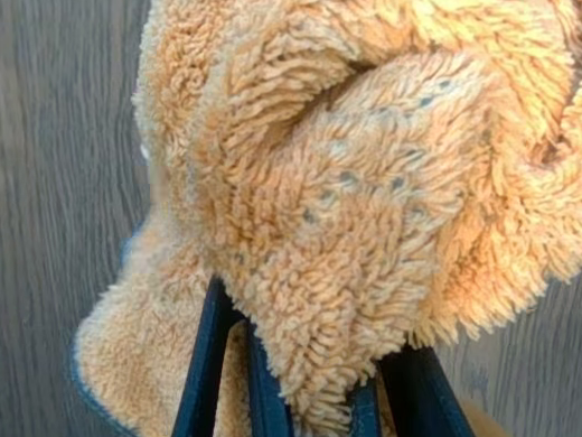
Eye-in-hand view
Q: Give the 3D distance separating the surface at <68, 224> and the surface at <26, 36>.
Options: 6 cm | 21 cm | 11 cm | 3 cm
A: 11 cm
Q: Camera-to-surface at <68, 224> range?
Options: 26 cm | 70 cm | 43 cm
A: 43 cm
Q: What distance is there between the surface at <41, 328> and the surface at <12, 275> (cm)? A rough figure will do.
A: 4 cm
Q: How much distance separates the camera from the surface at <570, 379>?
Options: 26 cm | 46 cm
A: 46 cm
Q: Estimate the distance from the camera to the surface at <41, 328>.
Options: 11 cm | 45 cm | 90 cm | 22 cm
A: 45 cm
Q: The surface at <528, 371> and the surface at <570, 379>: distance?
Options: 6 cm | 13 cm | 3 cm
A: 3 cm
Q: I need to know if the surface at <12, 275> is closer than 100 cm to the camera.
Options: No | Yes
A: Yes
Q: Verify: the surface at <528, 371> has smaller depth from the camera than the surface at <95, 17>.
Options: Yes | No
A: No
